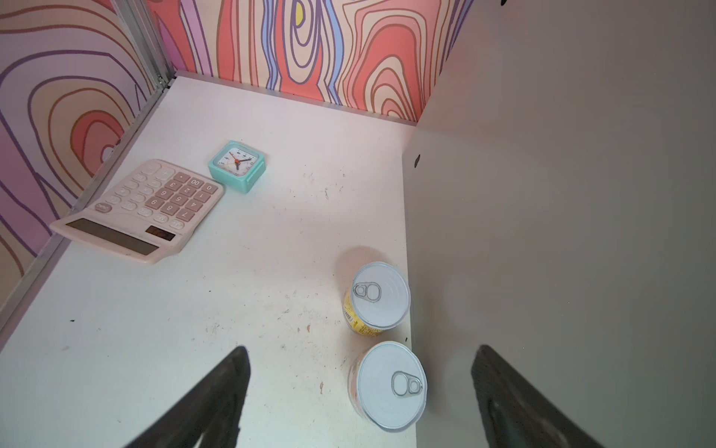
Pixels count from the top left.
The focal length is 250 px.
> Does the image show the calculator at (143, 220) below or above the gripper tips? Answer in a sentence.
In the image, the calculator at (143, 220) is above the gripper tips.
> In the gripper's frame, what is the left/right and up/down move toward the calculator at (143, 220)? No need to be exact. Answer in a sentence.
The in-plane displacement from the gripper axis to the calculator at (143, 220) amounts to 272 mm to the left and 54 mm down.
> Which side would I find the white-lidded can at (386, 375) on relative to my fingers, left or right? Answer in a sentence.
Relative to the gripper, the white-lidded can at (386, 375) is on the right.
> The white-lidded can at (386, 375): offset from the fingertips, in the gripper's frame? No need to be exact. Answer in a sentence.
The hand-frame displacement from the fingertips to the white-lidded can at (386, 375) is 29 mm to the right, 164 mm down and 103 mm forward.
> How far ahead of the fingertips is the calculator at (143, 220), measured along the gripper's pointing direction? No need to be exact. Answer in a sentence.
The axial distance from the jaws to the calculator at (143, 220) is 225 mm.
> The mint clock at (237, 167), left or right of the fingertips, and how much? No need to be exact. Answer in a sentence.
The arm's lateral step to align the jaws with the mint clock at (237, 167) is 184 mm to the left.
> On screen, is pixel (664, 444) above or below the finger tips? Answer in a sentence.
In the picture, pixel (664, 444) is below the finger tips.
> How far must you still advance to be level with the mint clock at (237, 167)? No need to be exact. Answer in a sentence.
Counting only the direction the gripper points, the mint clock at (237, 167) is ahead of the jaw tips by 319 mm.
